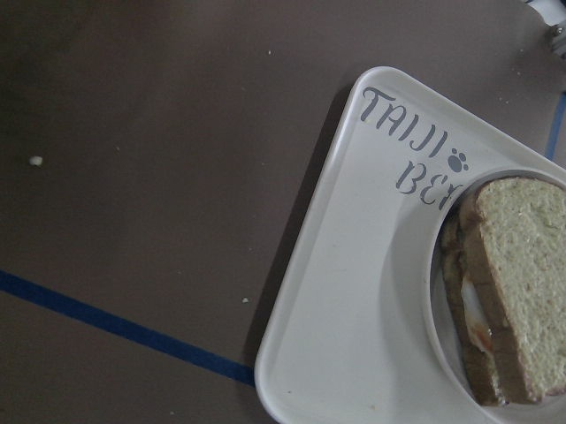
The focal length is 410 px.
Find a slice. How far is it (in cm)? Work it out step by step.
Pixel: (504, 240)
Endpoints: (503, 178), (503, 402)
Size in pixels = 402 − 178 = 224 px
True size ≈ 15.7 cm
Depth = focal length × true size ÷ size in pixels = 410 × 15.7 ÷ 224 = 28.7 cm
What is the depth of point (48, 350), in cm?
22.7
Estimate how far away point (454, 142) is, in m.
0.334
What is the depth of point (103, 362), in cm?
23.4
